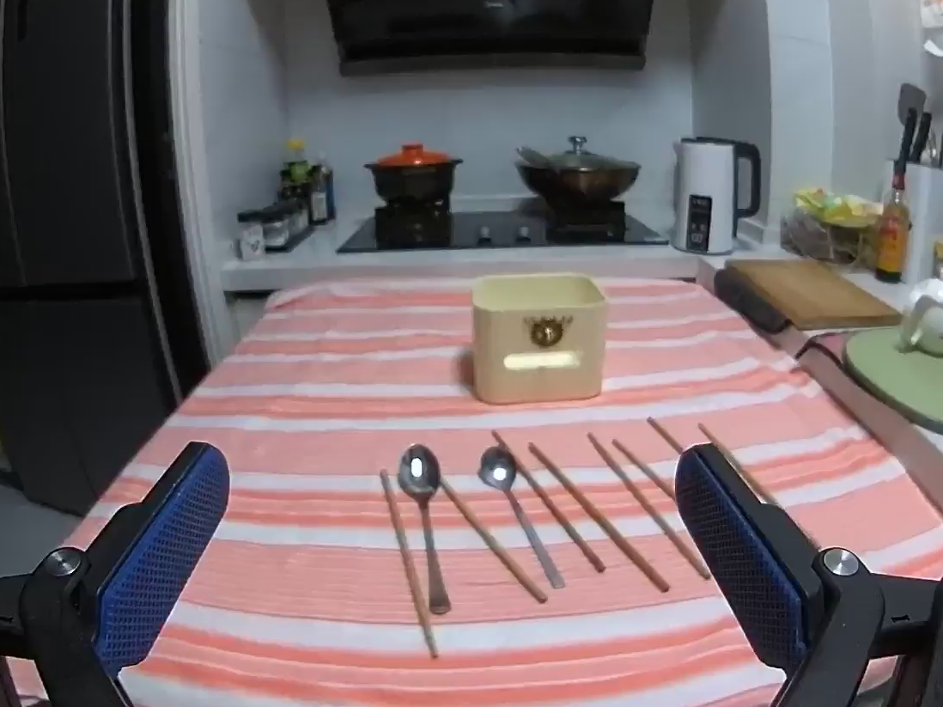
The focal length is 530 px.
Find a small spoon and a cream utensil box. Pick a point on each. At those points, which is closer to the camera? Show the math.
Small spoon: at (419, 470), depth ≈ 50.1 cm
Cream utensil box: at (538, 326), depth ≈ 61.5 cm
Depths: 50.1 < 61.5
Closer: small spoon
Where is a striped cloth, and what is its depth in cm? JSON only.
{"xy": [290, 664], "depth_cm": 29.6}
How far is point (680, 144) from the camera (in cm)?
104.6
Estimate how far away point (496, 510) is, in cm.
46.4
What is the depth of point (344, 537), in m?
0.433
